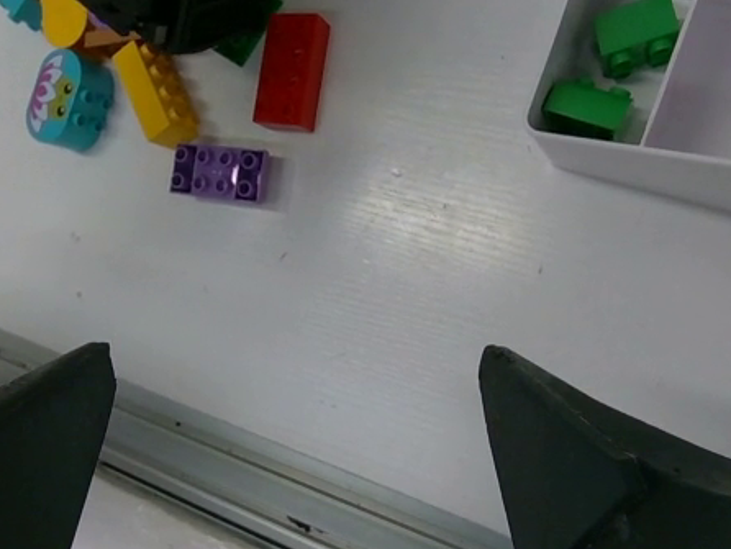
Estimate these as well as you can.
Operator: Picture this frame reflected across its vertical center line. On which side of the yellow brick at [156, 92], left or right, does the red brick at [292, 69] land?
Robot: left
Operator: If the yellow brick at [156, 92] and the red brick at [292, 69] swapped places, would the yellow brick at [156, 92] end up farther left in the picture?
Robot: no
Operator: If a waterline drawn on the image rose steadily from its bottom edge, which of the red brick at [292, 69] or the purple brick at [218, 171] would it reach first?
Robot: the purple brick
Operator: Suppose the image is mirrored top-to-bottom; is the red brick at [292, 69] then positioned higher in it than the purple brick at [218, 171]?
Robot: no
